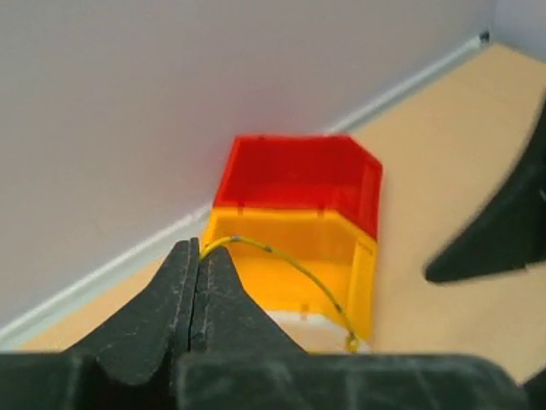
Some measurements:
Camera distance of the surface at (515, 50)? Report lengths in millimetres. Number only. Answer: 871
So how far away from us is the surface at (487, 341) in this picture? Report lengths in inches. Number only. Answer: 22
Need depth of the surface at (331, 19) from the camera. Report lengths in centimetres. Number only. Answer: 68
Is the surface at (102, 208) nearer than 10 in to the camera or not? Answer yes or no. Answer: no
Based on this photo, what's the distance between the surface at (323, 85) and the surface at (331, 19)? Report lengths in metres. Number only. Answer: 0.09
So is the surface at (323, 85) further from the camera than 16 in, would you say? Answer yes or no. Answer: yes
